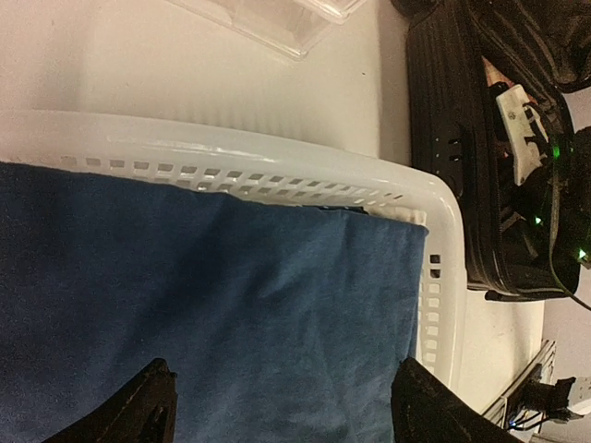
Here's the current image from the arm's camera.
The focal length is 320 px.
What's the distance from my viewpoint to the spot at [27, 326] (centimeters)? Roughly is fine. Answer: Its depth is about 9cm.
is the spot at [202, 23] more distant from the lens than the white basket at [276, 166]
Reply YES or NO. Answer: YES
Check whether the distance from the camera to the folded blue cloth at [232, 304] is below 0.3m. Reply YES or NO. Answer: YES
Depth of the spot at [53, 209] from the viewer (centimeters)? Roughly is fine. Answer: The camera is 10cm from the spot at [53, 209].
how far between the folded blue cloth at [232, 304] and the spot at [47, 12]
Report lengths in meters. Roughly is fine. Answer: About 0.27m, straight-line.
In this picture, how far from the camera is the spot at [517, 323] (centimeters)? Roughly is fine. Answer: Roughly 47cm.
